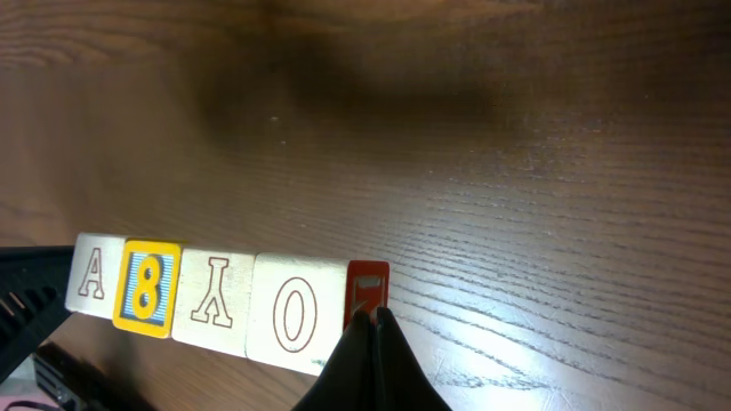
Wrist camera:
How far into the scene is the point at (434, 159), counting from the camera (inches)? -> 7.8
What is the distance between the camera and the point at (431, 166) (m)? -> 0.200
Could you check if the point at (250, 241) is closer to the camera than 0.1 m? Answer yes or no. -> No
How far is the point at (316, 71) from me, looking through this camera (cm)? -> 22.9
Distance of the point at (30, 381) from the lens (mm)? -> 540
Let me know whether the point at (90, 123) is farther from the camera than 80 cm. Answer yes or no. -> No
